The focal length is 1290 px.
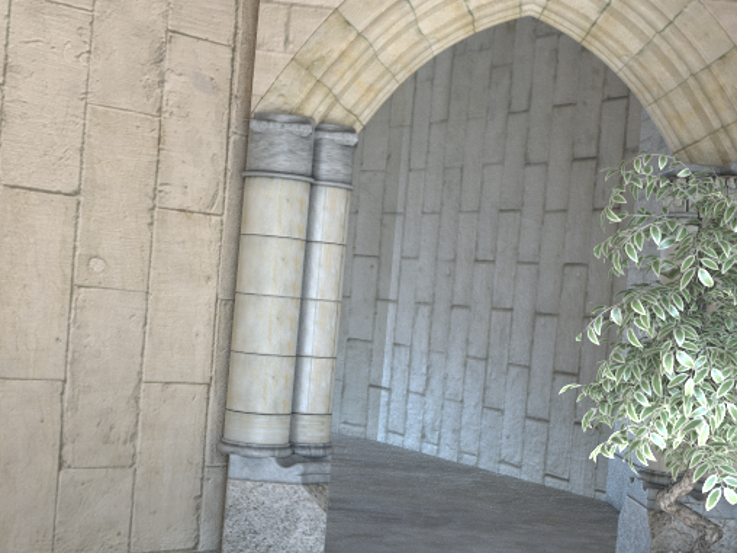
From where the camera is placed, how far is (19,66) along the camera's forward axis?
4557 mm

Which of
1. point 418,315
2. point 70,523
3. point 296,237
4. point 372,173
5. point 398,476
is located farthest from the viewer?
point 372,173

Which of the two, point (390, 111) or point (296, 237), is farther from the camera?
point (390, 111)

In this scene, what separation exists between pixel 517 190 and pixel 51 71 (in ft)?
15.0

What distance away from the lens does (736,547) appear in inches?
199

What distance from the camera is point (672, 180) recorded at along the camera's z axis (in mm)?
5320

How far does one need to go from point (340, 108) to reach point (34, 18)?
1.28 m

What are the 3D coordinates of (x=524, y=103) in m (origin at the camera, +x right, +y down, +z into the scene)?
(1.05, -1.16, 8.71)

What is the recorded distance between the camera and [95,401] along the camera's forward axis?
4.81 m

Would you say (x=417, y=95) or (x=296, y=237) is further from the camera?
(x=417, y=95)

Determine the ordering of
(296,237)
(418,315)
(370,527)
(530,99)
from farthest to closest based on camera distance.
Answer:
(418,315) → (530,99) → (370,527) → (296,237)

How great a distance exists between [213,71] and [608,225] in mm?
3459

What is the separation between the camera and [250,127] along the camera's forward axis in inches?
198

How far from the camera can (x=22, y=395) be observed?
4.61 m

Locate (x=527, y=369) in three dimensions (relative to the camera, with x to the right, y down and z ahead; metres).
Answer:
(1.04, 0.61, 8.42)

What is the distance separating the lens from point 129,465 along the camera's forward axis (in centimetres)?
493

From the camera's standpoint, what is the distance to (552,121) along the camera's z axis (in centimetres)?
843

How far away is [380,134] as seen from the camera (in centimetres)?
1023

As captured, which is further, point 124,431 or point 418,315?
point 418,315

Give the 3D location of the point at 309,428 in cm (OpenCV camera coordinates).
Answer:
(-24, 62, 518)

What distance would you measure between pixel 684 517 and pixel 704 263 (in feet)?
2.84

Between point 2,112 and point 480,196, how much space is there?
16.4ft

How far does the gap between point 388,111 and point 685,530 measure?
576 cm
